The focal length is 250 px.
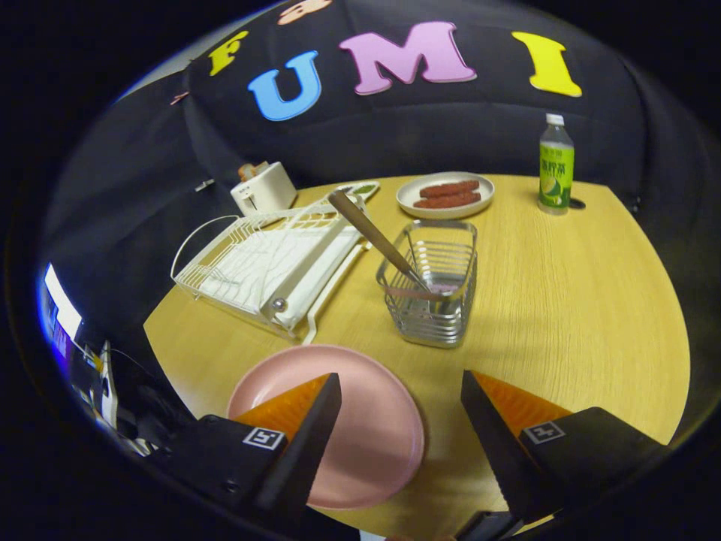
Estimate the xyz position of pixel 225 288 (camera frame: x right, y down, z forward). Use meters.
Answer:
(-0.296, 0.041, 0.477)

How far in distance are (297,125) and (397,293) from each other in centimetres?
81.9

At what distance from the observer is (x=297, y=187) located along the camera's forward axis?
35.73 inches

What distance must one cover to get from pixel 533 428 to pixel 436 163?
736 mm

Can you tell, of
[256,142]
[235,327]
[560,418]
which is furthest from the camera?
[256,142]

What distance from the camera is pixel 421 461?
136mm

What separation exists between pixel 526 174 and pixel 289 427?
772mm

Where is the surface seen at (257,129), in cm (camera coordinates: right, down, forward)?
(-43.0, -62.4, 74.5)

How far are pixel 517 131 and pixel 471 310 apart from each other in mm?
593

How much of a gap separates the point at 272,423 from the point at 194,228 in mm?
1254

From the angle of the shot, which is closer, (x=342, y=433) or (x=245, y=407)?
(x=342, y=433)

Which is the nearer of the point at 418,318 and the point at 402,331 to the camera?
the point at 418,318

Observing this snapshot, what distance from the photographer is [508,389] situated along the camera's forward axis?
0.095 meters

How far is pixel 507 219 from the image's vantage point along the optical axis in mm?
352

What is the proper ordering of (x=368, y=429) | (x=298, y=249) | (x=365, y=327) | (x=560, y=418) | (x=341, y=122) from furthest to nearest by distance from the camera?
(x=341, y=122), (x=298, y=249), (x=365, y=327), (x=368, y=429), (x=560, y=418)

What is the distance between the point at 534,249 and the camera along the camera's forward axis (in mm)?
284

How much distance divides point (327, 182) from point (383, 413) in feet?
2.769

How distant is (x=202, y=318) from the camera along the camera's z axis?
0.443 m

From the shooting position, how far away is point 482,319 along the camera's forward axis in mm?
237

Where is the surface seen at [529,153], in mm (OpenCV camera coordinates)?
(438, -381, 480)

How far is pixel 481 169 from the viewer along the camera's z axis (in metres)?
0.583

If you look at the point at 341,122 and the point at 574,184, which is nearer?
the point at 574,184

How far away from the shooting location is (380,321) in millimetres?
285
